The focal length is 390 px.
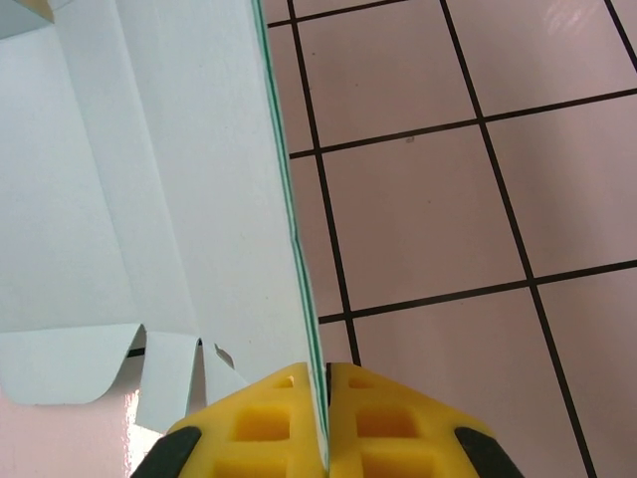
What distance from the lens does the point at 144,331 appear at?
208 mm

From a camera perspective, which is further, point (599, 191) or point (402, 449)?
point (599, 191)

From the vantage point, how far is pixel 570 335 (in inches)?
7.93

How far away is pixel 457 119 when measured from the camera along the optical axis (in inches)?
9.32

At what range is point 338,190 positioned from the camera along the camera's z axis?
232 mm

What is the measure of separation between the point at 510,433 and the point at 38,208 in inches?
10.14

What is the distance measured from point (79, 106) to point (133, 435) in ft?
0.55

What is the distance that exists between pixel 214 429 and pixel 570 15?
31.2 cm

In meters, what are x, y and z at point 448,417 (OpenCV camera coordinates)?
(0.022, 0.029, 0.065)

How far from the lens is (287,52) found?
0.26 meters

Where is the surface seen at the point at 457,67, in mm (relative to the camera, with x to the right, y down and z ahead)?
(88, -111, 246)

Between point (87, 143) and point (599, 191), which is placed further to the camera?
point (599, 191)

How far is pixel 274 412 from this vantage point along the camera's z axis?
70 millimetres

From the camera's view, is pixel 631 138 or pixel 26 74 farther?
pixel 631 138

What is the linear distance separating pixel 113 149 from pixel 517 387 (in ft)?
0.75

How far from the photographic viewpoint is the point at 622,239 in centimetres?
21.1

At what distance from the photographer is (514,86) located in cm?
24.0

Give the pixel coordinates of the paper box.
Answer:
(130,199)
